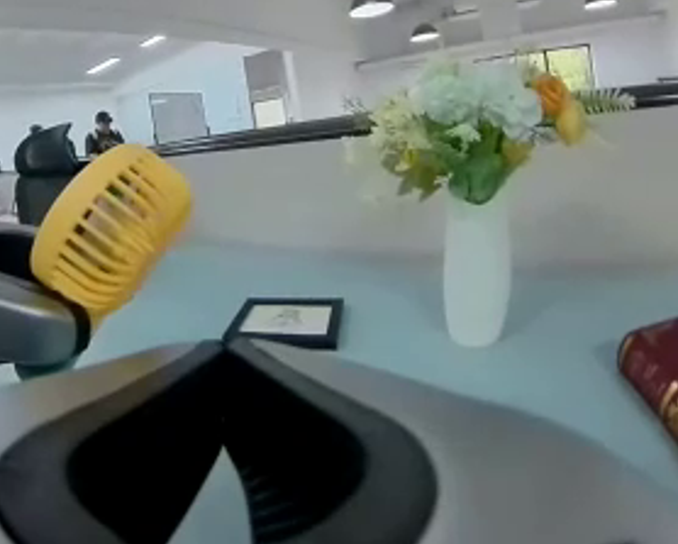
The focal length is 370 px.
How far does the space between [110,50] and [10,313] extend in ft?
18.16

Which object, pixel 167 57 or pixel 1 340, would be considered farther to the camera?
pixel 167 57

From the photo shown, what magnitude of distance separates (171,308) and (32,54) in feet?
17.57

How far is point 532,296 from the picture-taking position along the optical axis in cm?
55.0

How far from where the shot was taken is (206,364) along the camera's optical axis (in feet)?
0.32

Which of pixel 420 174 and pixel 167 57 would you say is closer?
pixel 420 174

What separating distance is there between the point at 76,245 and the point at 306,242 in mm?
726

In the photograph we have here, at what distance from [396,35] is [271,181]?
570.5 centimetres

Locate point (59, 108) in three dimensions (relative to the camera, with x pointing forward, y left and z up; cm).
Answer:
(368.9, 374.4, 208.5)

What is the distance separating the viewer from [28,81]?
338.1 cm

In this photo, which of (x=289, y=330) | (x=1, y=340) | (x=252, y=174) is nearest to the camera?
(x=1, y=340)

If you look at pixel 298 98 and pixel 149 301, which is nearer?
pixel 149 301

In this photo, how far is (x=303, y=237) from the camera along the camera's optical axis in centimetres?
82.8

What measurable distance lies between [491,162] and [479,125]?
0.05m

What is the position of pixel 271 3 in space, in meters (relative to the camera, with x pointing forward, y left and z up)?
(3.976, 0.708, 3.493)

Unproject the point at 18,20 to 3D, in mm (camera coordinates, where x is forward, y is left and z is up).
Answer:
(1764, 2562, 1963)

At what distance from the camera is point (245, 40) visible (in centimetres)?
400.2

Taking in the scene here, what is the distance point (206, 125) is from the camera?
464.5 cm

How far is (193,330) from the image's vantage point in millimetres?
531

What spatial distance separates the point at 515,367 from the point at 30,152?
1.39 metres

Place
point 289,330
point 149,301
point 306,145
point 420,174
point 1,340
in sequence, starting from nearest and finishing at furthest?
point 1,340 < point 420,174 < point 289,330 < point 149,301 < point 306,145

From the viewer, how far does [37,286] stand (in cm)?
11.1

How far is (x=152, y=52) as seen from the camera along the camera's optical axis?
4090 millimetres
